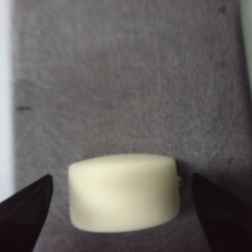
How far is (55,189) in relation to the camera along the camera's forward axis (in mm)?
153

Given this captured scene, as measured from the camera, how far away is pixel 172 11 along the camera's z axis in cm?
17.1

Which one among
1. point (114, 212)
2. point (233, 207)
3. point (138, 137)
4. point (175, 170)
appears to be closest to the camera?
point (233, 207)

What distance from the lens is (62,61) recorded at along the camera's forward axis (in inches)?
6.45

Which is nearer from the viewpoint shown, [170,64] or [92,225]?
[92,225]

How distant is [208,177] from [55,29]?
0.476 feet

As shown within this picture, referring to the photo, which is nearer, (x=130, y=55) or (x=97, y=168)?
(x=97, y=168)

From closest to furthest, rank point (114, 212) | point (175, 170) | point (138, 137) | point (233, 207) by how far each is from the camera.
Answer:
point (233, 207), point (114, 212), point (175, 170), point (138, 137)

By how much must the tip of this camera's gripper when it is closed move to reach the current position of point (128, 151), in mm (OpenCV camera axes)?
(2, -12, 34)

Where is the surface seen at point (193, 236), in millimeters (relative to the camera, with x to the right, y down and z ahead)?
(42, 69, 150)

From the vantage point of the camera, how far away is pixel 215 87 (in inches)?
6.43

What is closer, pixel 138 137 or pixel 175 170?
pixel 175 170

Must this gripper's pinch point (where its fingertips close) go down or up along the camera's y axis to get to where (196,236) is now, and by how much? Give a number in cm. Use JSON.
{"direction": "down", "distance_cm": 4.0}

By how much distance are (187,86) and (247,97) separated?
41 millimetres

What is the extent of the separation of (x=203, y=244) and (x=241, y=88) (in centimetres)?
10.6

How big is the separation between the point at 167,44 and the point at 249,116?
75 mm

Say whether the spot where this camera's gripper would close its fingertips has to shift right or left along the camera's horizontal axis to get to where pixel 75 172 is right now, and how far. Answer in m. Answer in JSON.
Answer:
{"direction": "left", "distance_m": 0.025}

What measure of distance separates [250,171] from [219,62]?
7.6 cm

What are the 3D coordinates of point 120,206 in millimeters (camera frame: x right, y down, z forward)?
(-3, 38, 113)

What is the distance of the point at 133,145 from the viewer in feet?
0.517

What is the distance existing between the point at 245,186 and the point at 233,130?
3.7 cm

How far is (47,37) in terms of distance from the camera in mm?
166

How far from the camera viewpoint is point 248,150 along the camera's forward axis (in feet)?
0.519

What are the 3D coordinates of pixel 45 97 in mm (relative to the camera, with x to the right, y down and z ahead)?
(-54, -20, 160)

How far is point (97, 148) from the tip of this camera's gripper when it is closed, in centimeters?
4.1

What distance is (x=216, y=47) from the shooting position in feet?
0.549

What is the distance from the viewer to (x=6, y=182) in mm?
152
